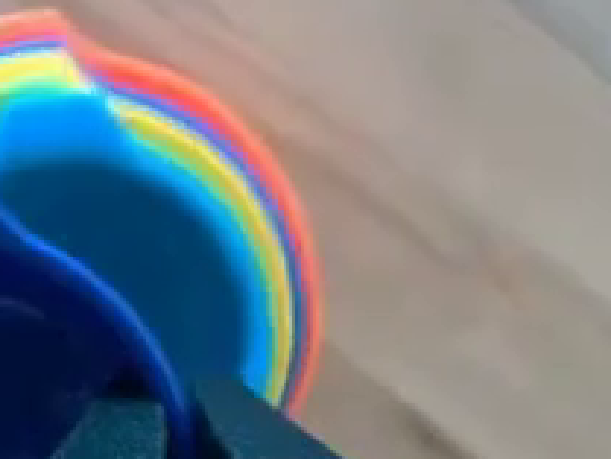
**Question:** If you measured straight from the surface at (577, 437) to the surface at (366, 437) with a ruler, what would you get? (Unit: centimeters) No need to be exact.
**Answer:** 5

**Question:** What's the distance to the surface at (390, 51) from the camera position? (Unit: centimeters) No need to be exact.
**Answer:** 22

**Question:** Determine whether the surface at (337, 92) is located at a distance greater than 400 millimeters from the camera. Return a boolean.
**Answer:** false

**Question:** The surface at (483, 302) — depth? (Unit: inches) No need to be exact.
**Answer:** 9

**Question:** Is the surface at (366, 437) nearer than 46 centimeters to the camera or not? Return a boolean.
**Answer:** true

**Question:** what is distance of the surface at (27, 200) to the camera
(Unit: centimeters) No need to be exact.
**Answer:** 13

